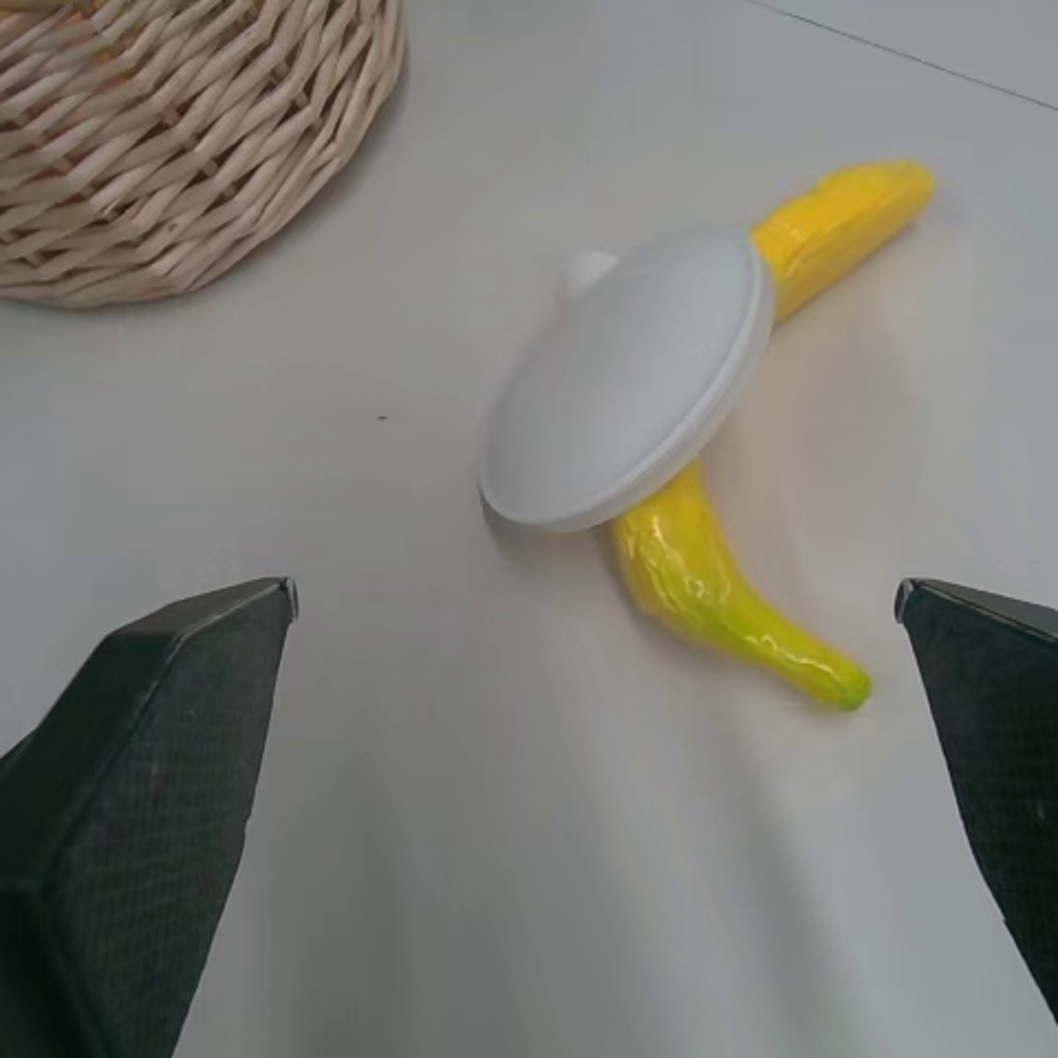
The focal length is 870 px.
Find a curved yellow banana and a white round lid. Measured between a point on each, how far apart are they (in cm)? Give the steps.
Curved yellow banana: at (686, 583), depth ≈ 18.3 cm
White round lid: at (611, 402), depth ≈ 18.5 cm
Gap across the image ≈ 4.1 cm
Depth gap = 18.5 - 18.3 = 0.2 cm
Total distance = √(gap across the image² + depth gap²) = √(4.1² + 0.2²) = 4.1 cm
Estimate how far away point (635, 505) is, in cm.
18.4
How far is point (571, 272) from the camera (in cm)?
24.4
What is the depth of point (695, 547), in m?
0.184
